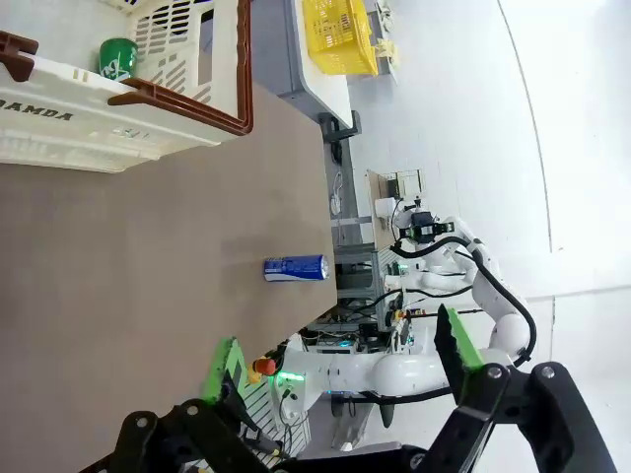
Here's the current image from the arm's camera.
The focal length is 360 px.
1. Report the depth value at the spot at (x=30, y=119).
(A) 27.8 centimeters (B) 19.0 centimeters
(B)
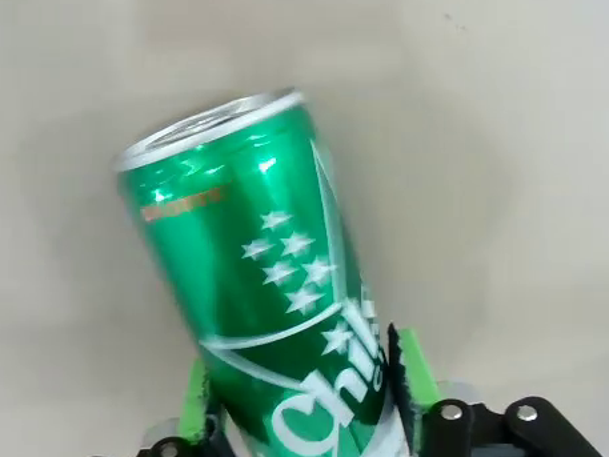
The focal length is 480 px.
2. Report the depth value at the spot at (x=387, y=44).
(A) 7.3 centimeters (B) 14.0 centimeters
(B)
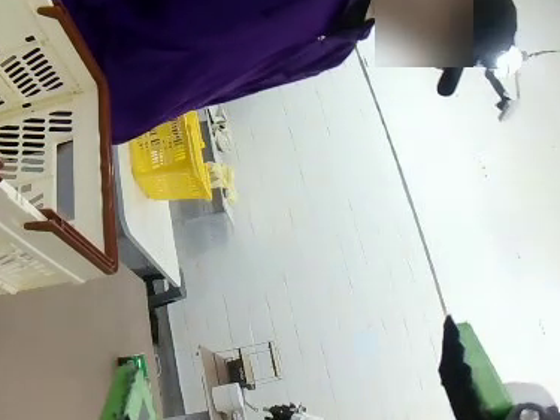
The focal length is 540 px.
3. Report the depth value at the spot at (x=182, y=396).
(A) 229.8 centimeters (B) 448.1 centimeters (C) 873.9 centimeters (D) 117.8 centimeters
(B)
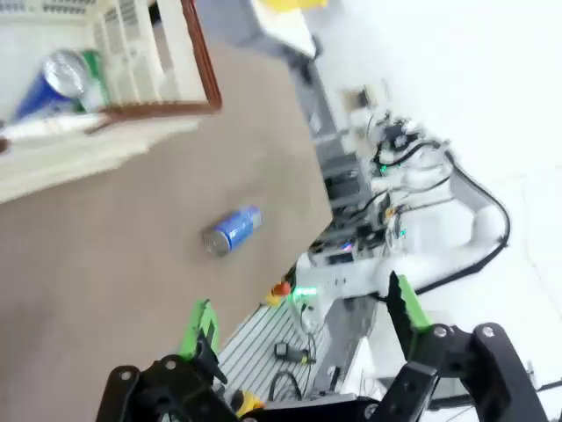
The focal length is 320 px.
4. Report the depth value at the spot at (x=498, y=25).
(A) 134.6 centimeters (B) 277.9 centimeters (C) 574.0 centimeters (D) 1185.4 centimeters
(B)
